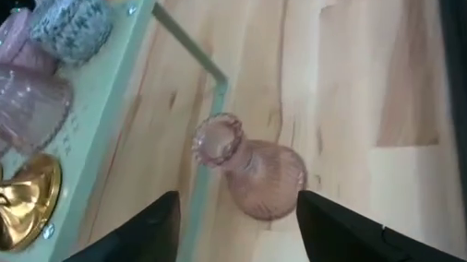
left/right distance from the fingertips to the round patterned holder at (71, 25)
No need to be exact. -> 11 centimeters left to line up with the round patterned holder at (71, 25).
Along the tool's pointing axis, how far past the tip is the round patterned holder at (71, 25)? No need to be exact. -> About 13 centimeters.
In camera terms, does the TCP go up or down to point at the round patterned holder at (71, 25)? -> That's a move up.
